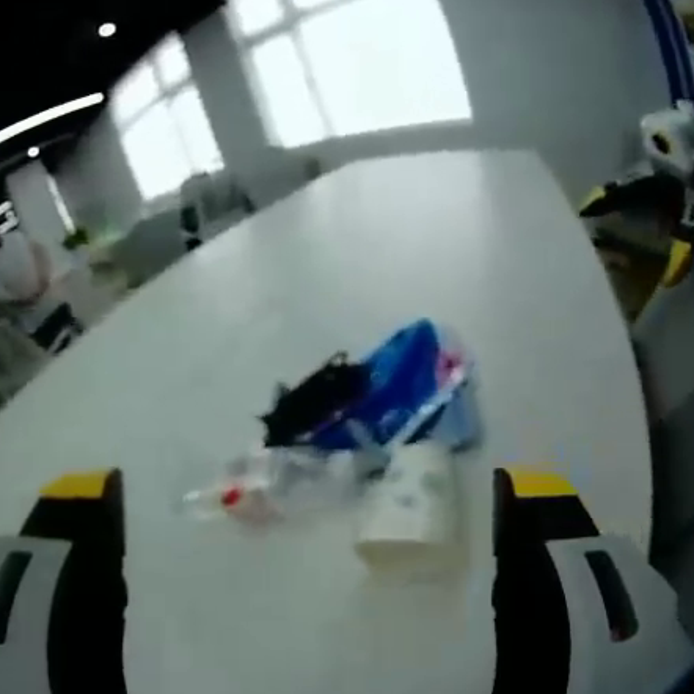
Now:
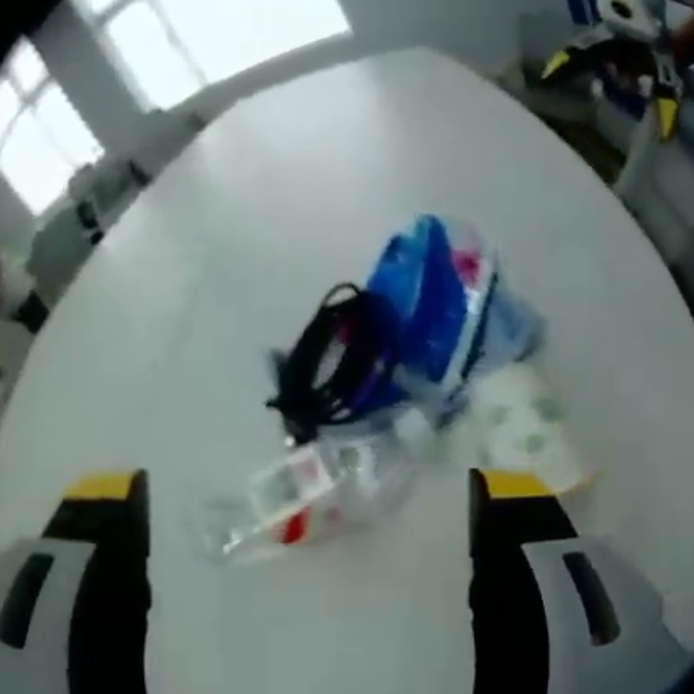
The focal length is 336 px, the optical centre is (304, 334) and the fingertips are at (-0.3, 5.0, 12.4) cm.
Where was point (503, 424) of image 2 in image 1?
[396, 483]
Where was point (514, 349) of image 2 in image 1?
[453, 440]
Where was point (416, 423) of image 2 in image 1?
[344, 463]
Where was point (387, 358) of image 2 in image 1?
[345, 411]
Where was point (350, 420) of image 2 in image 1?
[306, 444]
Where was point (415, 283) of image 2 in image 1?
[391, 367]
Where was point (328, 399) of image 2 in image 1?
[296, 425]
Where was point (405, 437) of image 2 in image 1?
[333, 470]
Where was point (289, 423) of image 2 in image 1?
[265, 431]
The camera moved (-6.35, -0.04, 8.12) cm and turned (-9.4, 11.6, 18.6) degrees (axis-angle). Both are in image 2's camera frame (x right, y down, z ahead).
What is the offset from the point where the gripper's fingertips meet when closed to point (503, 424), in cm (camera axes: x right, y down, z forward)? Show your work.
In image 1: (396, 483)
Lens distortion: too large to triangulate
Estimated depth ≈ 15.1 cm
Right of the camera ≈ 10.6 cm
Down from the camera ≈ 4.8 cm
Offset = (right, down, depth) − fingertips = (10.6, 4.8, 15.1) − (-0.3, 5.0, 12.4) = (10.9, -0.2, 2.7) cm
If I closed now, would that point be between the fingertips? no
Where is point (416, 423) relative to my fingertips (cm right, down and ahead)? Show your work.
In image 1: (344, 463)
Lens distortion: small
Without the rotation = (344, 463) rotated by (9.4, -11.6, -18.6) degrees = (305, 395)
Disparity in x = 305 − 416 = -111 px
Pixels from centre = 305 − 304 = 1 px
Depth = (focal length × move right − pixels from centre × move ahead) / disparity = (336 × (-6.35) − 1 × 8.12) / (-111) = (-2133.6 − 8.12) / (-111) = -2141.72 / (-111) = 19.3 cm
Right of the camera ≈ 6.9 cm
Down from the camera ≈ 5.5 cm
Offset = (right, down, depth) − fingertips = (6.9, 5.5, 19.3) − (-0.3, 5.0, 12.4) = (7.2, 0.5, 6.9) cm
If I closed now, would that point be between the fingertips? no
